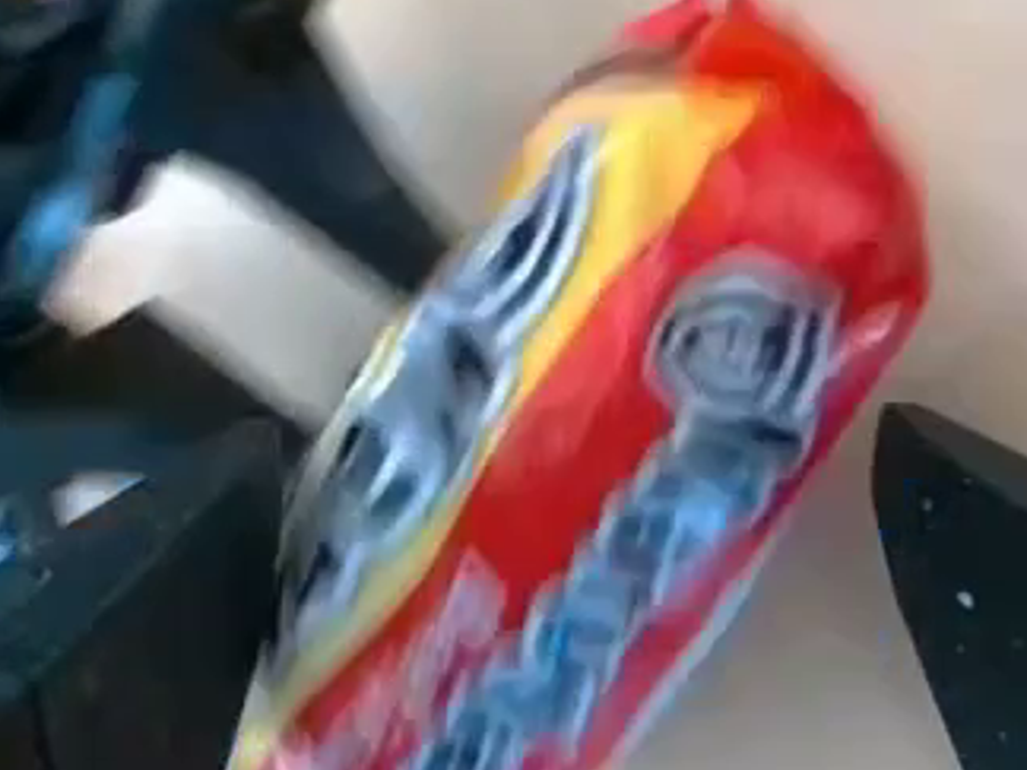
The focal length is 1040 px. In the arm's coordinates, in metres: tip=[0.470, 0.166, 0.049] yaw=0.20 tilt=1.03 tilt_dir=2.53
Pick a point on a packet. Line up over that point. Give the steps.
Packet: at (603, 416)
Spot straight below the gripper: (567, 466)
Error right in the image: about 0.016 m
Error up in the image: about 0.002 m
Image right, in the arm's axes = (cos(yaw), sin(yaw)) = (cos(0.20), sin(0.20)) = (0.980, 0.199)
Image up, in the arm's axes = (-sin(yaw), cos(yaw)) = (-0.199, 0.980)
Move = error right * image right + error up * image up = 0.016 * (0.980, 0.199) + 0.002 * (-0.199, 0.980) = (0.015, 0.005) m
Target = tip + move = (0.470, 0.166) + (0.015, 0.005) = (0.485, 0.171) m
Distance to move = sqrt(0.015^2 + 0.005^2) = 0.016 m
Lined up before moving (within 0.02 m)? 0.016 < 0.02, so yes
